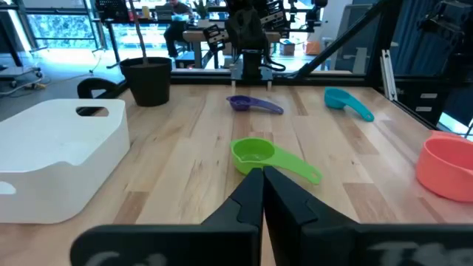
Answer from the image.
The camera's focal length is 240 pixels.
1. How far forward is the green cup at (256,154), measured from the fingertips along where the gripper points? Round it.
Approximately 0.26 metres.
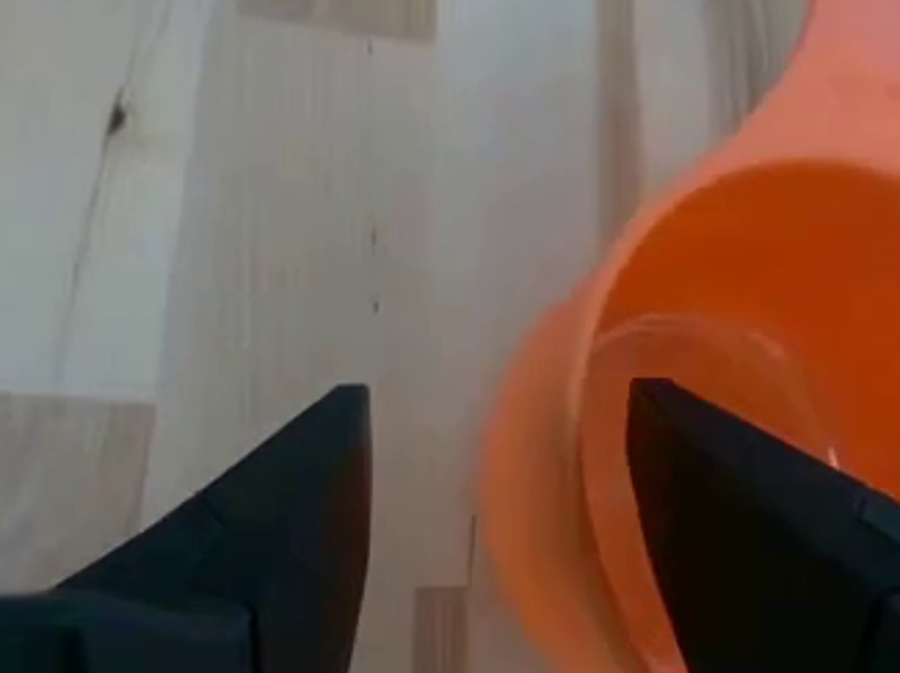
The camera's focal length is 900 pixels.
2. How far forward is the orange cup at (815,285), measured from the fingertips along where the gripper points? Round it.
Approximately 0.04 metres.
